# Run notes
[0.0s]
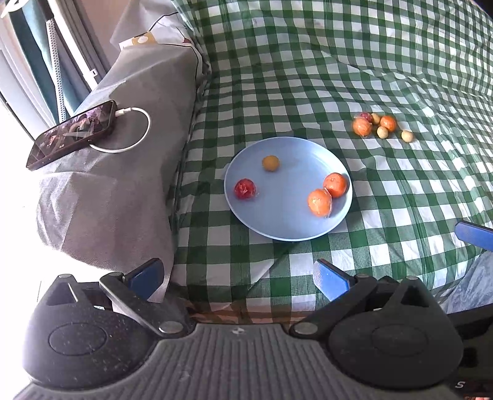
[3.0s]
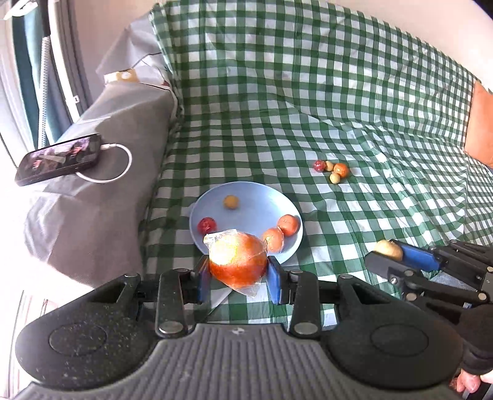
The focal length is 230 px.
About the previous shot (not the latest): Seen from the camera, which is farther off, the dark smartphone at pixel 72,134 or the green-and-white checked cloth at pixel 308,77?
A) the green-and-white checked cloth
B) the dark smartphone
A)
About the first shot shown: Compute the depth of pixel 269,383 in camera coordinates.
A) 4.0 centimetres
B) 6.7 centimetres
A)
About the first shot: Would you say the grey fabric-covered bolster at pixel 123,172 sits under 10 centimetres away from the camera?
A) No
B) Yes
A)
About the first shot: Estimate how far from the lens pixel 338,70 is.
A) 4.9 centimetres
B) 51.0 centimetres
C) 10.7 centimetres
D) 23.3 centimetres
B)
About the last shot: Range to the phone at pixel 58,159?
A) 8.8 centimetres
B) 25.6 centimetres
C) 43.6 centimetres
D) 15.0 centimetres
B)
